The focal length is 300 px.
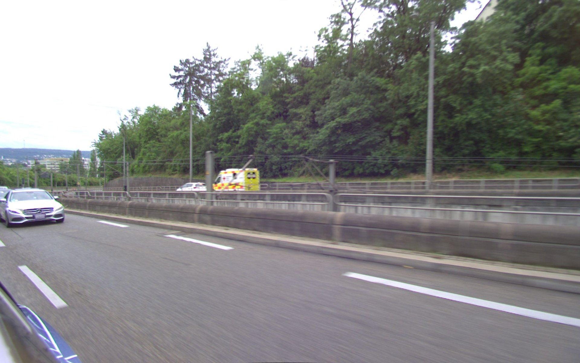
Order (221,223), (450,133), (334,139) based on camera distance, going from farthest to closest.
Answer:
(334,139), (450,133), (221,223)

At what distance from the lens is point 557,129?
735 inches

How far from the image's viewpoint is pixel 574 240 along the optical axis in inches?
168

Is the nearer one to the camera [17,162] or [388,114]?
[388,114]

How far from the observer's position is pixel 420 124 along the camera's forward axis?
2402 cm

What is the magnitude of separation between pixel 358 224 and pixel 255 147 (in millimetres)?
30535

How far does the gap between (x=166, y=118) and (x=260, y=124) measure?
35973 millimetres

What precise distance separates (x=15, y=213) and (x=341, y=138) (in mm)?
21492

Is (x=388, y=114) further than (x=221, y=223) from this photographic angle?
Yes

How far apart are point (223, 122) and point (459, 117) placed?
89.2 ft

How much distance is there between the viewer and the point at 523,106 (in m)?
19.0

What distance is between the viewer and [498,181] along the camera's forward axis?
1881 cm

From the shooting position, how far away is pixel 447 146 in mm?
23070

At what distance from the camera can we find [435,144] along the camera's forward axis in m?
23.1

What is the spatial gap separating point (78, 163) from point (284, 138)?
44.5 meters

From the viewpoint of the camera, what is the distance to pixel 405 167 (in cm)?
2453

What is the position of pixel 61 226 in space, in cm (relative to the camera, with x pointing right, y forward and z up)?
(-817, 1099, -162)

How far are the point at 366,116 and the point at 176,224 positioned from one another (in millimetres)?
20133

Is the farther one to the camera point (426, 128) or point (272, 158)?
point (272, 158)

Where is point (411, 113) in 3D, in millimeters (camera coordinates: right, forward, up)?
(12676, 30277, 6504)

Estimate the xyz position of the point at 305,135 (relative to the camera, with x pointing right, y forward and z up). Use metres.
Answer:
(2.34, 34.99, 5.04)

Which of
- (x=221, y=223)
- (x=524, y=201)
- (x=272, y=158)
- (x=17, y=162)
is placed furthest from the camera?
(x=17, y=162)

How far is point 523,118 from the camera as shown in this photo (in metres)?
19.2
